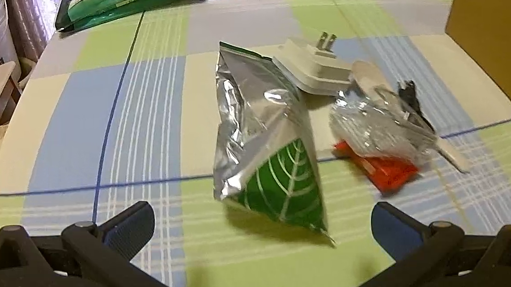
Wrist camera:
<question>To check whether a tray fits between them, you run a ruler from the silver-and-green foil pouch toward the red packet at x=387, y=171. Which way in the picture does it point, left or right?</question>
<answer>right</answer>
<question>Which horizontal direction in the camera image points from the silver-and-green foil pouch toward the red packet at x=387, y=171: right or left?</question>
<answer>right</answer>
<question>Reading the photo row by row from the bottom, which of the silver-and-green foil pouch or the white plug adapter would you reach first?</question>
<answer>the silver-and-green foil pouch</answer>
